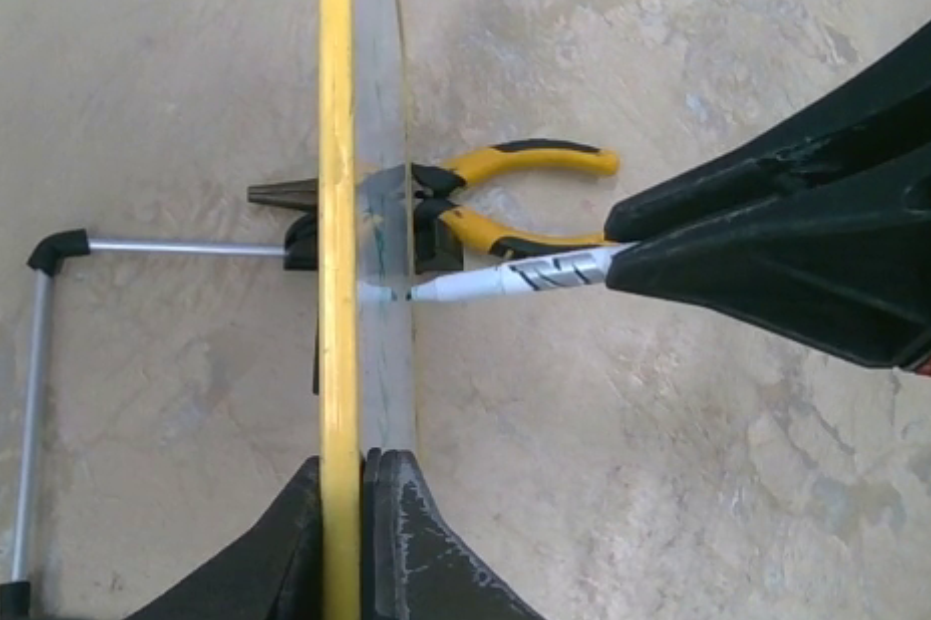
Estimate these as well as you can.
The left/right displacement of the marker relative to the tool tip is 5.2 cm right.
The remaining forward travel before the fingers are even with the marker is 9.4 cm.
